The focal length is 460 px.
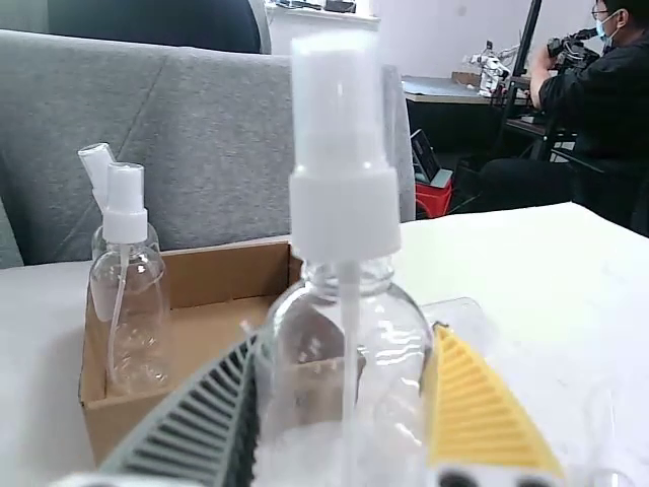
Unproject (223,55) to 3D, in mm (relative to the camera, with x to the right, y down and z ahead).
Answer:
(-98, -181, 441)

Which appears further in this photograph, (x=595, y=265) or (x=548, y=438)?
(x=595, y=265)

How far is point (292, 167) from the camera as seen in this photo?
50.3 centimetres

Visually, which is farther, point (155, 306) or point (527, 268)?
point (527, 268)

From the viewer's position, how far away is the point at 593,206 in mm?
1602

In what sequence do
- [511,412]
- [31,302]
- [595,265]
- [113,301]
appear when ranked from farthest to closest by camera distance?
[595,265]
[31,302]
[113,301]
[511,412]

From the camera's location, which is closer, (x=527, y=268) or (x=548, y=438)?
(x=548, y=438)

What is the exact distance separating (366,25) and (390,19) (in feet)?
0.42

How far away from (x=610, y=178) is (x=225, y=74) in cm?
148.5

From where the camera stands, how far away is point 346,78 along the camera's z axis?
8.8 cm

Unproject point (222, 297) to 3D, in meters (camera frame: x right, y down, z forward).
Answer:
(-0.089, 0.046, 0.398)

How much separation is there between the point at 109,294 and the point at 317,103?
8.93 inches

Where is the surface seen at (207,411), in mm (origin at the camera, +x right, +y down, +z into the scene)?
(-23, 32, 89)

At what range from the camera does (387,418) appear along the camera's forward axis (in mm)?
98

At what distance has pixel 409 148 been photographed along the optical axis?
2.035 feet

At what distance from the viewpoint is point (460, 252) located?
524 mm

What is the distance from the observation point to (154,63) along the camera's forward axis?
0.42 meters

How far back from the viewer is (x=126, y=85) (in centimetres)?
42.1

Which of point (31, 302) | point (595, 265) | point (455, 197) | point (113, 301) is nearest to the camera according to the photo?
point (113, 301)

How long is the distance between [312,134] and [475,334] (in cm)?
33.4

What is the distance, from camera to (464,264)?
1.628 feet

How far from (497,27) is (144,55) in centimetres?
245.3

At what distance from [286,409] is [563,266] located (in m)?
0.49
